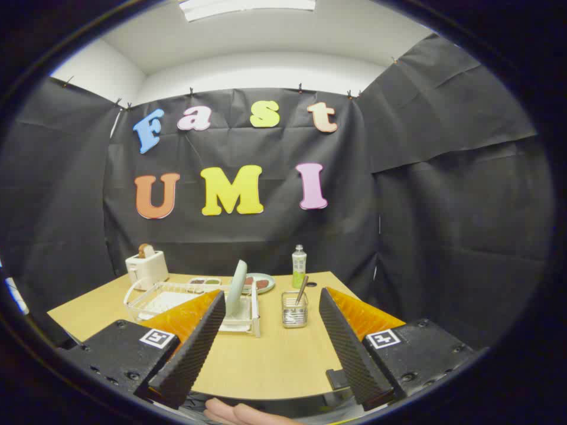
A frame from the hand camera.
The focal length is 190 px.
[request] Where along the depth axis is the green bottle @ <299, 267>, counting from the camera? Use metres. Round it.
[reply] Its depth is about 0.77 metres.
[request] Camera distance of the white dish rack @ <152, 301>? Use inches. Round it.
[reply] 20 inches.
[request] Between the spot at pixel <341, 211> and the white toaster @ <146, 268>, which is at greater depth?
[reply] Looks like the spot at pixel <341, 211>.
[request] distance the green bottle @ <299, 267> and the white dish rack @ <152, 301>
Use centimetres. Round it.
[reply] Best guess: 62 centimetres.
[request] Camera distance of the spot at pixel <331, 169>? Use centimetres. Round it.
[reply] About 110 centimetres from the camera.
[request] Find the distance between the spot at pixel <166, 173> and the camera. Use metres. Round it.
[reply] 0.97 metres or so.
